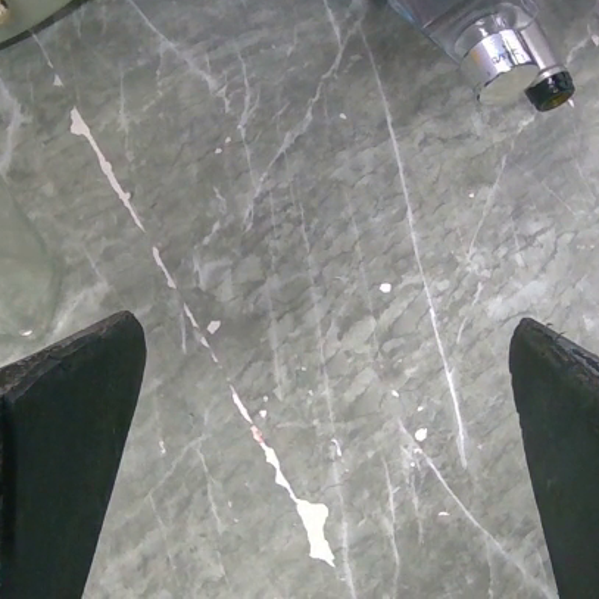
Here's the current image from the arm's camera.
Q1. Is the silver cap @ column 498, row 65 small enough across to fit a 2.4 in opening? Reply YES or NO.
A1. YES

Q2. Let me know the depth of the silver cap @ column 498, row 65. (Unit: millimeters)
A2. 304 mm

